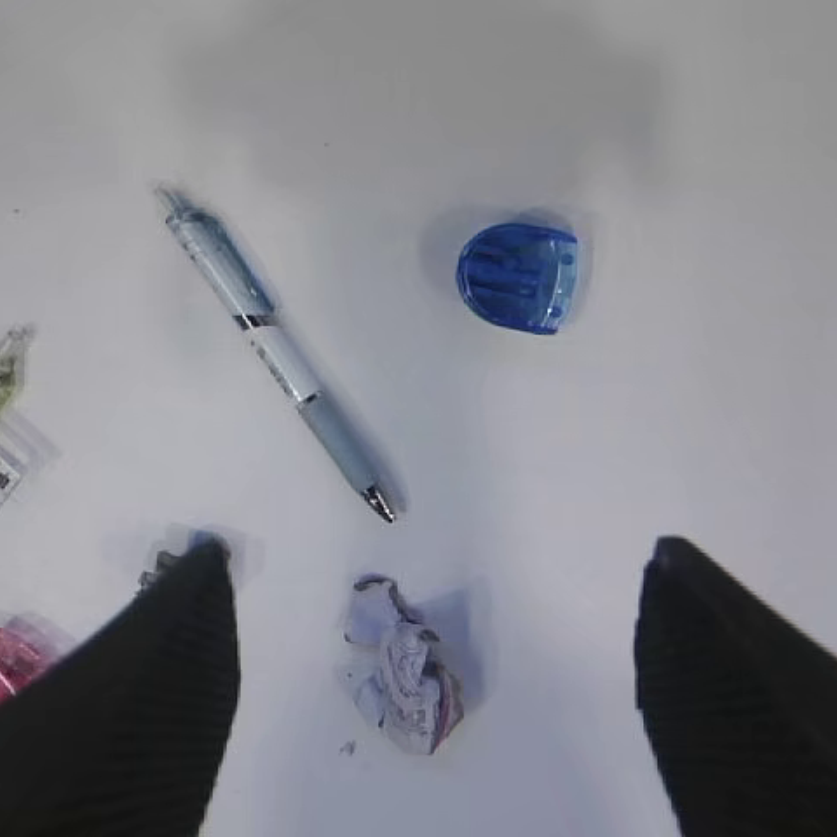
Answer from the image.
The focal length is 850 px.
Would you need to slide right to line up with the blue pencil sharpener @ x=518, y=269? Yes
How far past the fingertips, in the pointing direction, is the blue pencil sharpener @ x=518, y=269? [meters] 0.185
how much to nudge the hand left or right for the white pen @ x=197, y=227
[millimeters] left: 81
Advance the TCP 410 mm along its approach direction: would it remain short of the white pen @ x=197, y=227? No
